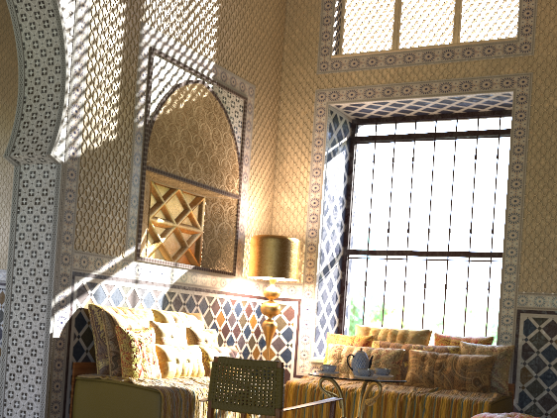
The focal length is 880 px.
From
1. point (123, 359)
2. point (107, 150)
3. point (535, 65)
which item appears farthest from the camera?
point (535, 65)

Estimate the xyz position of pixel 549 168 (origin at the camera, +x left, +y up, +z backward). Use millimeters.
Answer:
(-3681, 527, -12253)

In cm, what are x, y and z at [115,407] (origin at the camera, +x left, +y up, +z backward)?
(178, -215, -933)

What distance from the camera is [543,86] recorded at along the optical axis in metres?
12.5

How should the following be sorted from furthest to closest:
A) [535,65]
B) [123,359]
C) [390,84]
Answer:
[390,84], [535,65], [123,359]

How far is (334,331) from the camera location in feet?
46.5

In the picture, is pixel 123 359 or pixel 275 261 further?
pixel 275 261

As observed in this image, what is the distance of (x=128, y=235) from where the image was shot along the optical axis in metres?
10.7

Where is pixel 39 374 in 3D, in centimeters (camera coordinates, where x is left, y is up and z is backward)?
(263, -181, -942)

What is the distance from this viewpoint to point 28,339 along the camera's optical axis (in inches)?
376

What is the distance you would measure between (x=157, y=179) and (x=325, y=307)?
3.76 meters

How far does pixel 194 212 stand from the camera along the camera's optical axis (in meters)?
12.6

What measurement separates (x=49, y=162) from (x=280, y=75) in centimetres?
555

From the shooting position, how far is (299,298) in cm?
1365

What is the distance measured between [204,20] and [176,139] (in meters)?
1.80

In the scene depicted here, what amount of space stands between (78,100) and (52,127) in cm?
48

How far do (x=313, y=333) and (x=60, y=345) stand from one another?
16.1 feet

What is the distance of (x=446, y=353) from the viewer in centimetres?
1186

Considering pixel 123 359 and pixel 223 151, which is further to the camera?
pixel 223 151

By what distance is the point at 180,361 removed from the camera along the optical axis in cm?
1029

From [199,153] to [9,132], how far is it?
5.37m

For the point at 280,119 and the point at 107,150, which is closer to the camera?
the point at 107,150

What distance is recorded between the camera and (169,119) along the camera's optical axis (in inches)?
456
